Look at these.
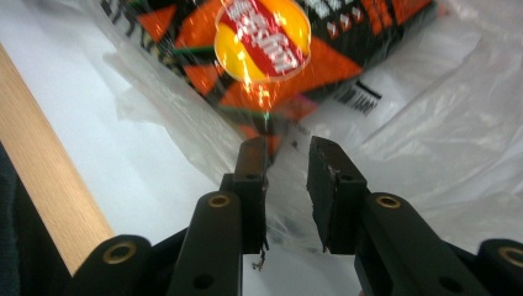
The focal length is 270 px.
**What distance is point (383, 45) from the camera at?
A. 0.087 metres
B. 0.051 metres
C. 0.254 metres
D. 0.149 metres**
D

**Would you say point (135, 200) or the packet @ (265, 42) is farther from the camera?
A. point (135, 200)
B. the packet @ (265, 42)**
A

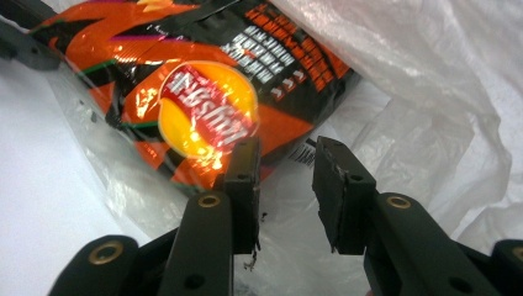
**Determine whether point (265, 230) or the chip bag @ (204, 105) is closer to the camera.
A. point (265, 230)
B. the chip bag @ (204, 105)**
B

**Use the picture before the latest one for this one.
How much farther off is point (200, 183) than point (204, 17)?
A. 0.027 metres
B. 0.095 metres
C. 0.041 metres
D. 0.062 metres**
A

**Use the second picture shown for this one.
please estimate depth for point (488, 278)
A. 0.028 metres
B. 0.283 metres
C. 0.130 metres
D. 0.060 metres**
D

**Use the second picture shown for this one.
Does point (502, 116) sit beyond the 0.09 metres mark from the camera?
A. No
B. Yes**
B

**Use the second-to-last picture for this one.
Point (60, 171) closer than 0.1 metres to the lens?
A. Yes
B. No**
B

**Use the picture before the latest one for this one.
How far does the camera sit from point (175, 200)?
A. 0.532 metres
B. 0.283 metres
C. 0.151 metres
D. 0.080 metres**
C

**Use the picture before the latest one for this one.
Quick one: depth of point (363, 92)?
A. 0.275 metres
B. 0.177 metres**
B

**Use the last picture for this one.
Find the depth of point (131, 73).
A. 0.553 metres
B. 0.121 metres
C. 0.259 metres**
B

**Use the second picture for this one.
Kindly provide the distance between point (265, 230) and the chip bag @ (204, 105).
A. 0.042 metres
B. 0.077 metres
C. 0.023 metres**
B

